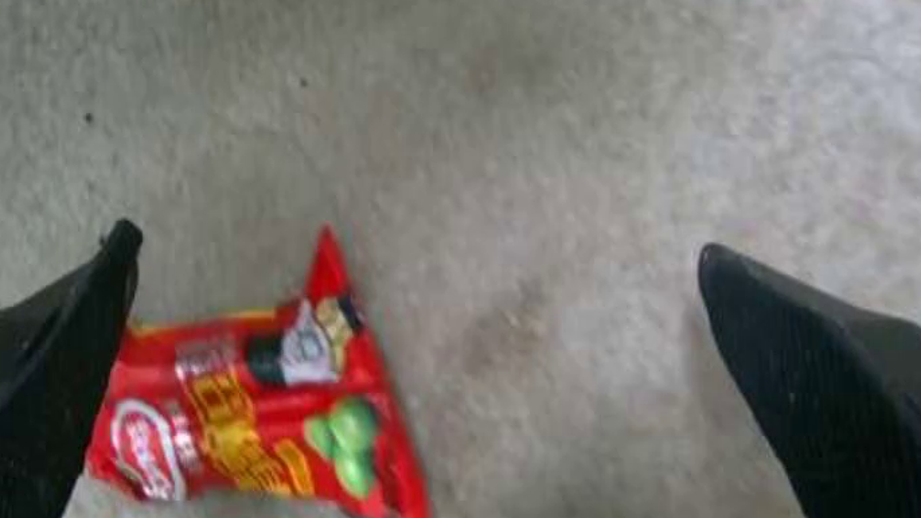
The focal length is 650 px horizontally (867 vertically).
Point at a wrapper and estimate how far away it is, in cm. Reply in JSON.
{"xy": [261, 421], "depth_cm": 14.8}
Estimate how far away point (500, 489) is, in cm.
15.4
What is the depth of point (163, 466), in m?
0.154
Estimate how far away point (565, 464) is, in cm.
15.4
